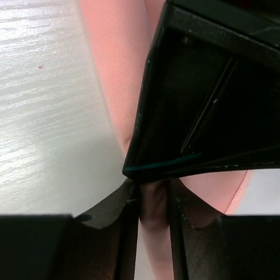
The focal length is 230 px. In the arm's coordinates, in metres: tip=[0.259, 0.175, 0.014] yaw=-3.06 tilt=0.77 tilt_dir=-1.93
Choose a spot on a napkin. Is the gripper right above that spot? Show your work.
Napkin: pixel (116, 70)
Going straight down, the gripper lands at: (152, 172)
Error right in the picture: about -0.022 m
Error up in the picture: about 0.063 m
Picture right, in the arm's axes = (cos(yaw), sin(yaw)) = (cos(-3.06), sin(-3.06)) = (-0.997, -0.082)
Picture up, in the arm's axes = (-sin(yaw), cos(yaw)) = (0.082, -0.997)
Move = error right * picture right + error up * picture up = -0.022 * (-0.997, -0.082) + 0.063 * (0.082, -0.997) = (0.027, -0.061) m
Goal = tip + move = (0.259, 0.175) + (0.027, -0.061) = (0.286, 0.114) m
Distance to move = sqrt(0.027^2 + (-0.061)^2) = 0.067 m
Lined up (within 0.02 m)? 0.067 >= 0.02, so no
